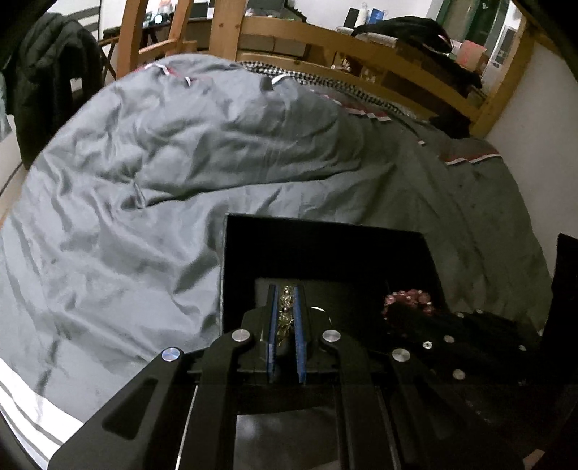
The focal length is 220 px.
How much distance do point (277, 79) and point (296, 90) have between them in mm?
38

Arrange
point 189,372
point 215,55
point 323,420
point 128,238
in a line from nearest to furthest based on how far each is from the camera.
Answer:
point 189,372, point 323,420, point 128,238, point 215,55

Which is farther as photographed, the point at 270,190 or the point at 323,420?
the point at 270,190

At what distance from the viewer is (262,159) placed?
0.727 feet

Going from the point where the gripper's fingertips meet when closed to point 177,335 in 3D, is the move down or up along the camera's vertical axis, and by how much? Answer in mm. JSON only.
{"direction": "down", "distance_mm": 39}

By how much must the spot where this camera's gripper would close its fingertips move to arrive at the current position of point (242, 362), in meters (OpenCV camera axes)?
(-0.015, 0.008, -0.061)

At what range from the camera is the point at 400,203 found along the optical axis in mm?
275

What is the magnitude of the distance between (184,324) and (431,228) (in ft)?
1.035

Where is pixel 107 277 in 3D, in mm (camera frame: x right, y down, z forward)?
(-166, 35, 156)

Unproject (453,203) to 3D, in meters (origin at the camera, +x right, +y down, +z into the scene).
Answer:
(0.291, -0.065, 0.306)

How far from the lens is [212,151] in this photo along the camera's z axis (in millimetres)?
202

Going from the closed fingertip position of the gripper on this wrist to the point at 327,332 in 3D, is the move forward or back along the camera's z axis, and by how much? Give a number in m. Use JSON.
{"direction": "back", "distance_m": 0.050}

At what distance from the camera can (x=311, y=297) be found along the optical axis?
0.643 ft

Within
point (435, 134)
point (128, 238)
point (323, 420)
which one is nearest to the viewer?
point (323, 420)

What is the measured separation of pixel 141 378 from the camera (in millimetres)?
51

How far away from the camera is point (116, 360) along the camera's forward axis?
0.122 metres

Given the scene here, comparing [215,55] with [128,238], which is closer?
[128,238]

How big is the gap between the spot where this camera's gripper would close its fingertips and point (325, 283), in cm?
8.7

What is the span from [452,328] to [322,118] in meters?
0.264

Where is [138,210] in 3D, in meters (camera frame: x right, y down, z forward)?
(-0.152, -0.031, 0.190)

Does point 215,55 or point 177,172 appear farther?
point 215,55

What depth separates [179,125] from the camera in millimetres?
190

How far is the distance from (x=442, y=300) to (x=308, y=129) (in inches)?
9.04

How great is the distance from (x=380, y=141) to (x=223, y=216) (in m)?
0.315

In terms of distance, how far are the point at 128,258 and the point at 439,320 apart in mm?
242

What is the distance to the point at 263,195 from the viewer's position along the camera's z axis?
0.213 metres

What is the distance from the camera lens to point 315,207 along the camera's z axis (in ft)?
0.729
